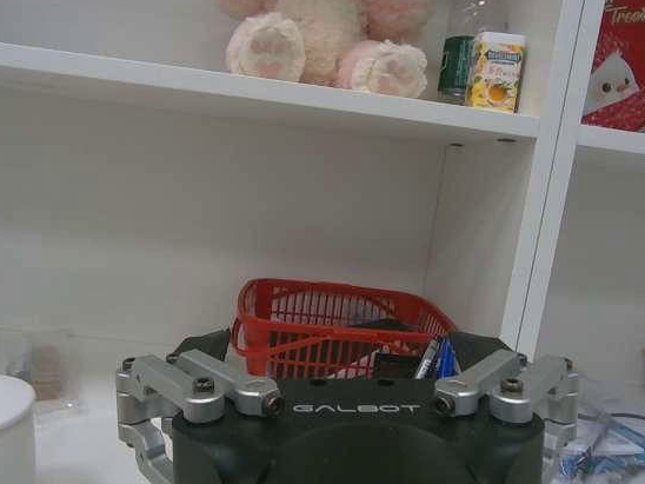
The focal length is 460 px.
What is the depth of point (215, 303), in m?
0.656
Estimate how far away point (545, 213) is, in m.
0.420
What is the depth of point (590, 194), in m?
0.674
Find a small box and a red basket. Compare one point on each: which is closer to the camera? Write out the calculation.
Small box: pixel (497, 52), depth ≈ 43.8 cm
Red basket: pixel (291, 338), depth ≈ 48.3 cm
Comparison: 43.8 < 48.3
Answer: small box
